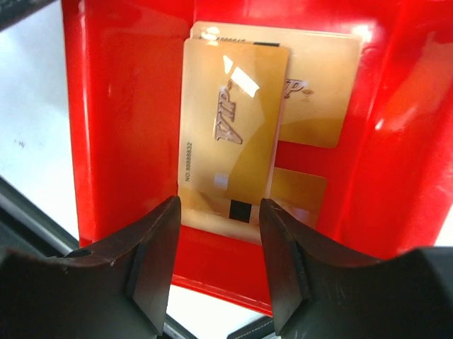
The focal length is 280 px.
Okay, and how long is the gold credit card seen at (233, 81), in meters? 0.089
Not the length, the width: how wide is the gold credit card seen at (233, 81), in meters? 0.056
